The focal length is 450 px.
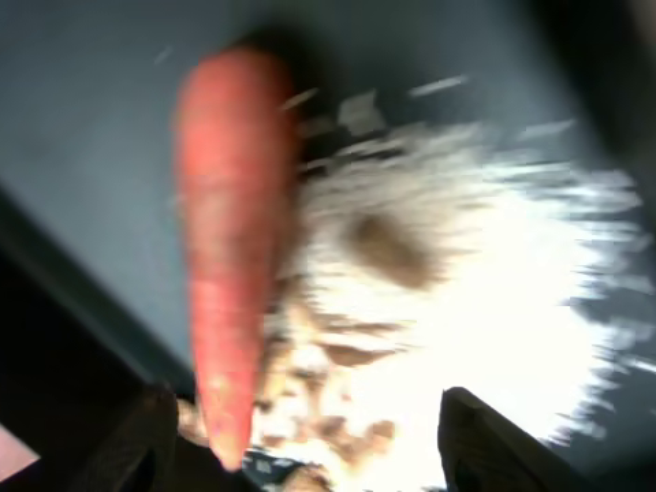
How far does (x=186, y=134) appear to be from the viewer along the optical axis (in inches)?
4.18

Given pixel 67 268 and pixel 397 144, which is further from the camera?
pixel 67 268

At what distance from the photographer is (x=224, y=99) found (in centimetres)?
10.1

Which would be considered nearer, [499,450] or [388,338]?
[499,450]

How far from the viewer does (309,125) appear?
11.7 cm

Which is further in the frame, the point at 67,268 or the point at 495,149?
the point at 67,268

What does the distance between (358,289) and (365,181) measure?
0.032 m

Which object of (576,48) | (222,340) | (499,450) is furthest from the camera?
(222,340)

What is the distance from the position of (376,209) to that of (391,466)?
0.098m

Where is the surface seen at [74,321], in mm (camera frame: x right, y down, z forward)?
(-89, 27, 151)

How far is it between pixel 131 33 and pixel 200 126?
1.37 inches

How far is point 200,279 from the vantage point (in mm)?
119

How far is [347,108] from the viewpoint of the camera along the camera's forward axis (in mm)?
114

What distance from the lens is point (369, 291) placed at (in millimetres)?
130

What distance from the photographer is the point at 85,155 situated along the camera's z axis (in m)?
0.128

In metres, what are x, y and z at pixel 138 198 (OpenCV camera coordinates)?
(-0.057, -0.014, 0.132)

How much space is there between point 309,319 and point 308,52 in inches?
2.96

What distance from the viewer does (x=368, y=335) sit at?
0.136 metres

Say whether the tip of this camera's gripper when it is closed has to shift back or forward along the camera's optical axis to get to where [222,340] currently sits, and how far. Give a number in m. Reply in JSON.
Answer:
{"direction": "forward", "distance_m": 0.031}

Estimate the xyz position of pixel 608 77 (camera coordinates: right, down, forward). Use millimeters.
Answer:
(66, -40, 106)

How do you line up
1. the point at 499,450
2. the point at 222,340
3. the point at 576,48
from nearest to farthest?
1. the point at 499,450
2. the point at 576,48
3. the point at 222,340

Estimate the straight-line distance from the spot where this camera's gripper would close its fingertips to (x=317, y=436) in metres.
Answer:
0.066

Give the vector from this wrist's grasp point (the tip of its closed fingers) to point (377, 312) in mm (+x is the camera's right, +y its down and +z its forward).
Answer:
(20, -14, 37)

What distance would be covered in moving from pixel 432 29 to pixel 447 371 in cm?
9.9

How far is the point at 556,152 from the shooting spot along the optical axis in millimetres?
115

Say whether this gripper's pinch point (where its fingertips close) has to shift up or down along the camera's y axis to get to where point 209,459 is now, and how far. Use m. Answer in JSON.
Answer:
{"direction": "down", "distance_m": 0.052}

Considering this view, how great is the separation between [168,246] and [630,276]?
0.447 ft
